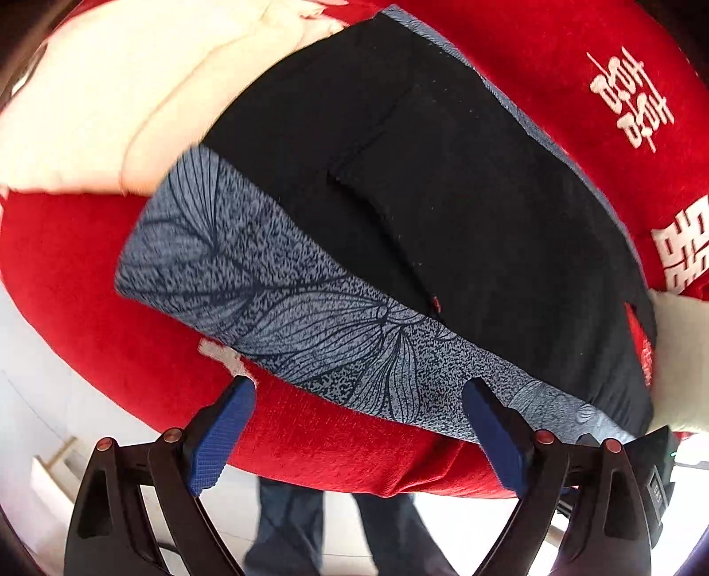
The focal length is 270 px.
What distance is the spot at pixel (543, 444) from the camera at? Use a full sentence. From the viewpoint of this photo, the spot at pixel (543, 444) is 0.063 meters away.
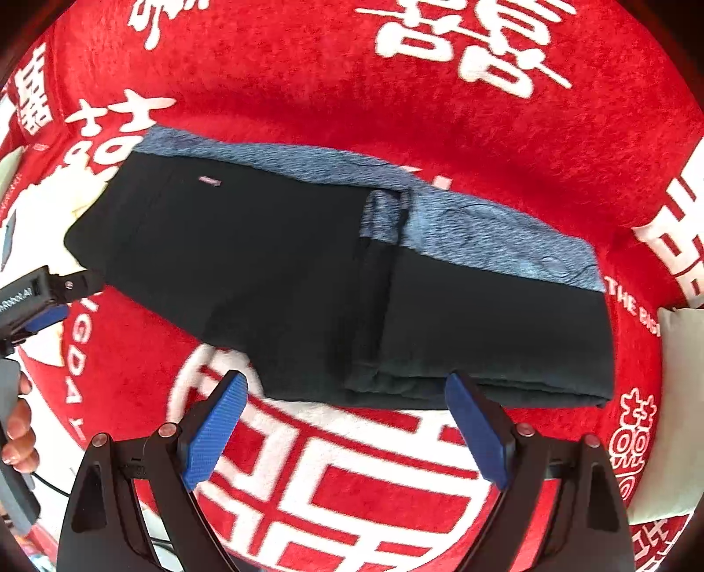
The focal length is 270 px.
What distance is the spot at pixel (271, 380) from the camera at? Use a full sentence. From the viewpoint of this photo, the spot at pixel (271, 380) is 0.166 meters away.
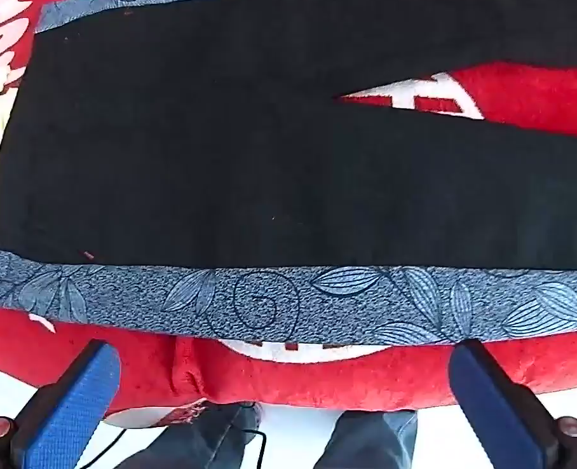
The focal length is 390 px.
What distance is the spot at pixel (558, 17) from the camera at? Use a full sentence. From the viewpoint of this photo, the spot at pixel (558, 17) is 0.261 meters away.
